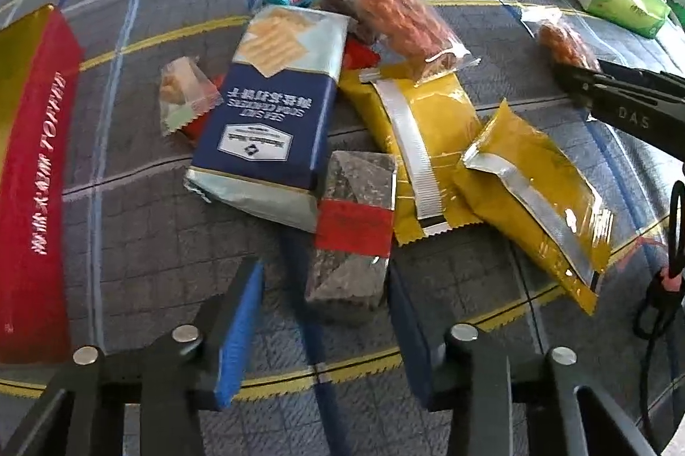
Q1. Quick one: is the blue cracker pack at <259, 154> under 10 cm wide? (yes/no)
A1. yes

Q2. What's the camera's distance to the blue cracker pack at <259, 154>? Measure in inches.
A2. ~5.6 in

